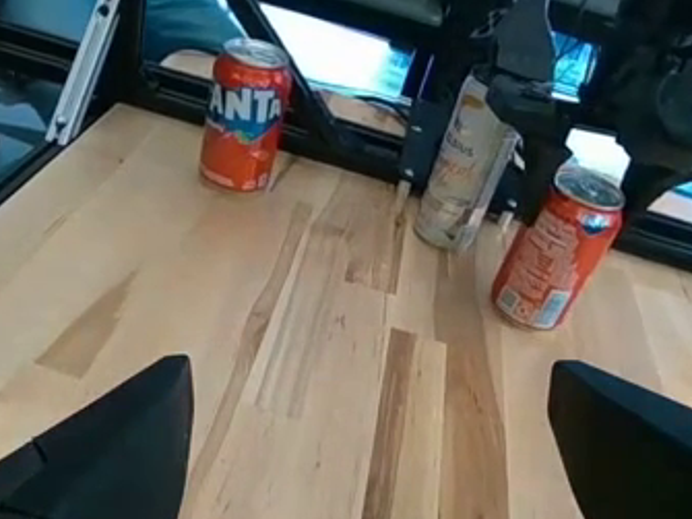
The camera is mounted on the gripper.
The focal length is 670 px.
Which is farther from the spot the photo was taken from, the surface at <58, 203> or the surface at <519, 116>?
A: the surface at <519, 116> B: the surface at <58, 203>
B
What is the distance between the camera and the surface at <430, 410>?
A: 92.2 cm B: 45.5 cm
B
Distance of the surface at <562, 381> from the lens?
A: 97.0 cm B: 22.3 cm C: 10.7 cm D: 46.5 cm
C
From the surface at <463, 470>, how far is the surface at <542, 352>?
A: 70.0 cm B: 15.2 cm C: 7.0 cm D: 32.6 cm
B
